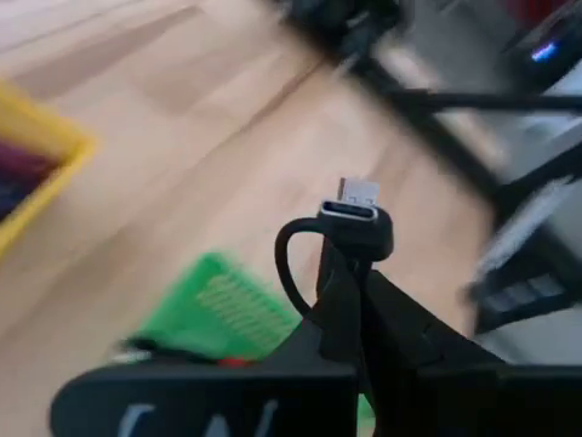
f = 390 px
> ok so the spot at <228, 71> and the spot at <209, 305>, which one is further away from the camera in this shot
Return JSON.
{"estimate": "spot at <228, 71>"}
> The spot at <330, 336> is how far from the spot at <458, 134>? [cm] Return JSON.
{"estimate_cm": 58.6}
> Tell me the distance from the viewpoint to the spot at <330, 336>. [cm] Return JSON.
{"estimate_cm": 6.7}
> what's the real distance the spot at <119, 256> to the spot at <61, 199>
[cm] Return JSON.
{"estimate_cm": 5.7}
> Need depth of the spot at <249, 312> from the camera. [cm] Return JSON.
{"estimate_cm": 28.8}
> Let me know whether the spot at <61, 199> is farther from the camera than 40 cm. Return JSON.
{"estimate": false}
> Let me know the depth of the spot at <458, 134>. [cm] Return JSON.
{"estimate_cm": 57.7}
